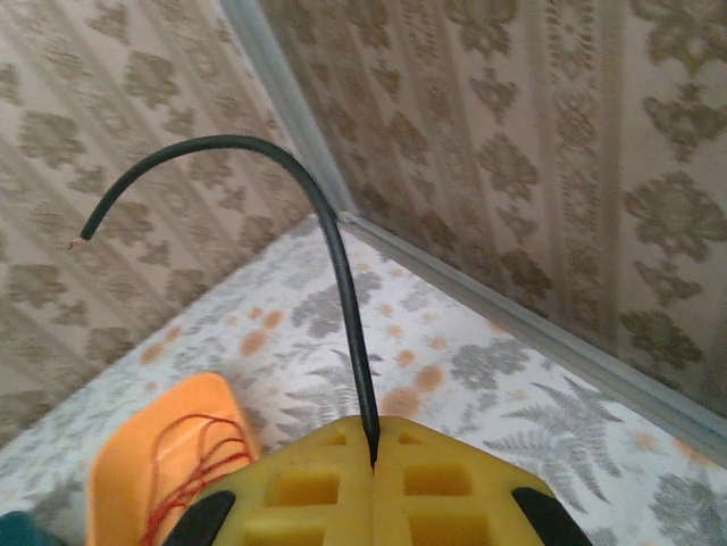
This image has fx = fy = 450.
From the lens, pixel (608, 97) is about 269 mm away.
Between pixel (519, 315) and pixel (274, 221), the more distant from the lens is pixel (274, 221).
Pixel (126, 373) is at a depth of 640 mm.
